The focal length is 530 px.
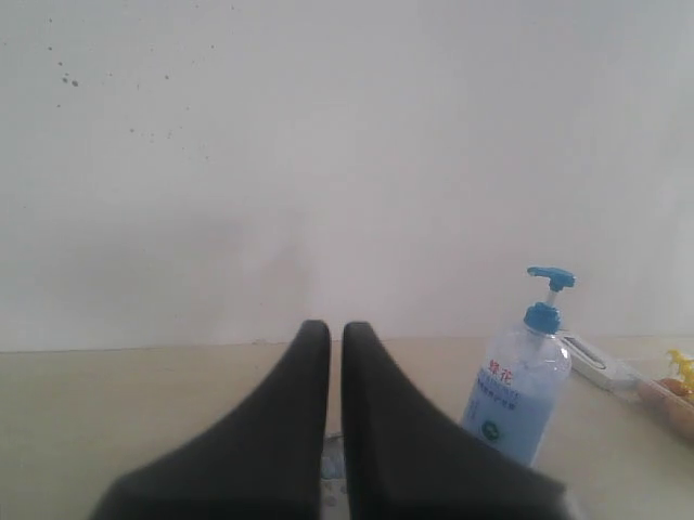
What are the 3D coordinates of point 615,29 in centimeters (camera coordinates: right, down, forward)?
(42.0, -32.0, 83.6)

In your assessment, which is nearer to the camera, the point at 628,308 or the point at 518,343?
the point at 518,343

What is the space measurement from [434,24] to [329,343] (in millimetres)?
688

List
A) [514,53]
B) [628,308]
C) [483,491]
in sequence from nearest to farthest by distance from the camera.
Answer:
[483,491]
[514,53]
[628,308]

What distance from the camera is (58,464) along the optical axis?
0.506 metres

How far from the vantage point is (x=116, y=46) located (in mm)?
563

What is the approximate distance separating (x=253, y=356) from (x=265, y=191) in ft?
0.819

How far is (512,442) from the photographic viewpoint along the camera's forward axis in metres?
0.579

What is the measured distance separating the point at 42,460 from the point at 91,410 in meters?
0.088

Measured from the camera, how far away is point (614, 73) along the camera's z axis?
866mm

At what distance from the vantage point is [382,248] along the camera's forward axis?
0.797m

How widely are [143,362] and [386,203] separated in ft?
1.291

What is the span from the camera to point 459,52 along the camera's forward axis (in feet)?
2.415

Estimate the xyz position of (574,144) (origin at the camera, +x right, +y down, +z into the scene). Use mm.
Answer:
(379, -151, 889)

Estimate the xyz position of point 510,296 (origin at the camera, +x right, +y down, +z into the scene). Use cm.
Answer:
(29.5, 10.8, 95.4)

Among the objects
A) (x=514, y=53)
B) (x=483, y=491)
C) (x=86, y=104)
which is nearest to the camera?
(x=483, y=491)

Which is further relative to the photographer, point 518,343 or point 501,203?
point 501,203

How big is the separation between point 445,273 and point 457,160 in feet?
0.613

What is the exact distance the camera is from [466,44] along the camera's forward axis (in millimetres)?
737

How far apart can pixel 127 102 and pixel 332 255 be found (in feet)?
1.086

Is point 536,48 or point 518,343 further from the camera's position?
point 536,48

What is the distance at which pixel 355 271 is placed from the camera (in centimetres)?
79.1

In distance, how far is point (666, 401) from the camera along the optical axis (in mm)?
837
